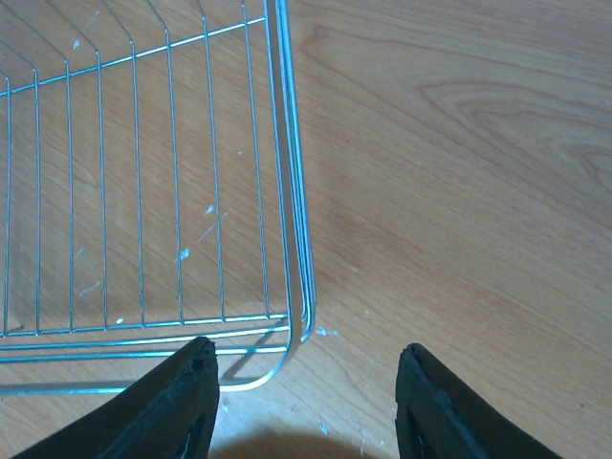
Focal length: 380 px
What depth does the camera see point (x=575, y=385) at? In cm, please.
Approximately 19.8 cm.
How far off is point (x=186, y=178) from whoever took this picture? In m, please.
Approximately 0.279 m.
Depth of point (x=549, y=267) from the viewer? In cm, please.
Approximately 20.8 cm.
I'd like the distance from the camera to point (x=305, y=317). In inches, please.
Approximately 9.5 in.
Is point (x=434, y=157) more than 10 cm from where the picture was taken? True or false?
True.
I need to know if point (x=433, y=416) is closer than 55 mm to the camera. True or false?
False.
